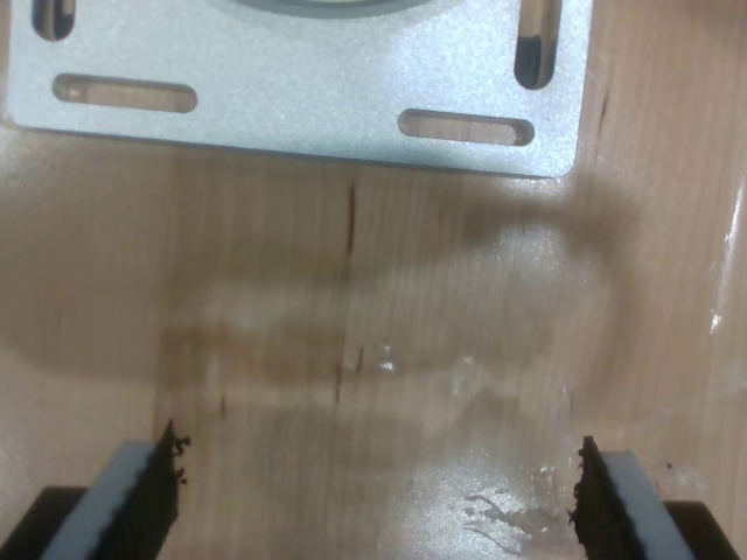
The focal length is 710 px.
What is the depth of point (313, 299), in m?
0.164
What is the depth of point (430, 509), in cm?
17.4
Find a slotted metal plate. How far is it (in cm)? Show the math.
Pixel: (305, 82)
Edges: (8, 88), (583, 88)
Apparent size = 583 - 8 = 575 px
Physical size ≈ 11.8 cm
Distance = focal length × physical size / apparent size = 710 × 11.8 / 575 = 14.6 cm
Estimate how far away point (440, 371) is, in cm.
16.8
